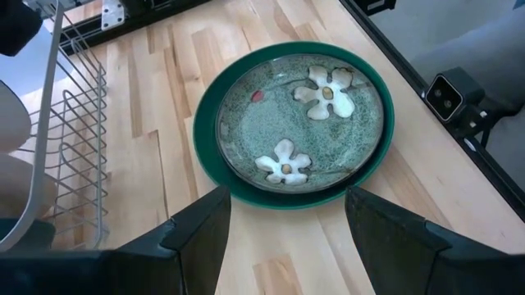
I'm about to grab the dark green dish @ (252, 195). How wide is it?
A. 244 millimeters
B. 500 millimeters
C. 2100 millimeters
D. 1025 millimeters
A.

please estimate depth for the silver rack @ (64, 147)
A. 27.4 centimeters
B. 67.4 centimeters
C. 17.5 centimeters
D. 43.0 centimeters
D.

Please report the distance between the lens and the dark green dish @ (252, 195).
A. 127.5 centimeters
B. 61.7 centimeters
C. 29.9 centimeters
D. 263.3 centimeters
C.

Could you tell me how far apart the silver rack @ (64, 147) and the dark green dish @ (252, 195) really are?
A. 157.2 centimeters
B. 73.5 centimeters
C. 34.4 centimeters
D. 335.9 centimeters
C.

